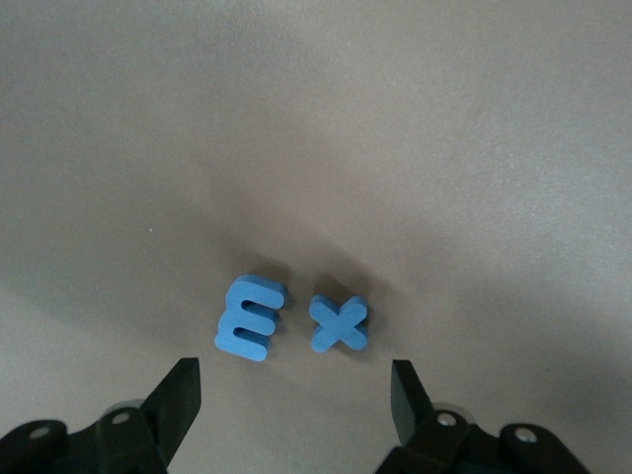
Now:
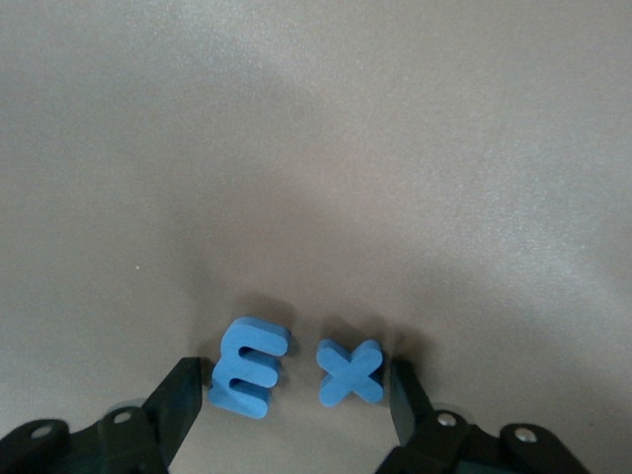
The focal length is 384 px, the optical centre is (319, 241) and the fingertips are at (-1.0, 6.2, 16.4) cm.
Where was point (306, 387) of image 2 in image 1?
[300, 335]
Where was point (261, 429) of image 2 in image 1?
[261, 370]
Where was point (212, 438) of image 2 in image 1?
[220, 377]
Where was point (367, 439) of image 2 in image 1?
[353, 380]
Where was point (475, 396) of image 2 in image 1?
[447, 346]
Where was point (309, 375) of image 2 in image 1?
[303, 325]
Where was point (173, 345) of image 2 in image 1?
[183, 299]
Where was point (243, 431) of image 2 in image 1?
[246, 371]
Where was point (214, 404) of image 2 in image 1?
[221, 348]
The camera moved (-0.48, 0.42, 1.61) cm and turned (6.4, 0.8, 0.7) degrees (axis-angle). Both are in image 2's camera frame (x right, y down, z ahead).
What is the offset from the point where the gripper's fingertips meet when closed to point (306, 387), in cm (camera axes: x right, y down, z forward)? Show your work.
Same point in image 1: (300, 335)
Lens distortion: small, but the shift is too small to rely on once the turn is undone
Depth ≈ 14.8 cm
Right of the camera = (x - centre x) * depth / focal length = (306 - 319) * 14.8 / 384 = -0.5 cm
Down from the camera = (y - centre y) * depth / focal length = (387 - 241) * 14.8 / 384 = 5.6 cm
Offset = (right, down, depth) - fingertips = (-0.5, 5.6, 14.8) - (-1.0, 6.2, 16.4) = (0.5, -0.6, -1.6) cm
If I closed now, would that point be between the fingertips? yes
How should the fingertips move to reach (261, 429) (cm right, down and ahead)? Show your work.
Same point in image 1: (261, 370)
Lens distortion: small
Corrected for the turn = (261, 370) rotated by (-6.4, -0.8, -0.7) degrees = (255, 421)
Parallax in y = 421 - 429 = -8 px, too small to triangulate
Depth ≈ 15.3 cm
Right of the camera = (x - centre x) * depth / focal length = (261 - 319) * 15.3 / 384 = -2.3 cm
Down from the camera = (y - centre y) * depth / focal length = (429 - 241) * 15.3 / 384 = 7.5 cm
Offset = (right, down, depth) - fingertips = (-2.3, 7.5, 15.3) - (-1.0, 6.2, 16.4) = (-1.3, 1.3, -1.1) cm
If I closed now, would that point be between the fingertips? maybe
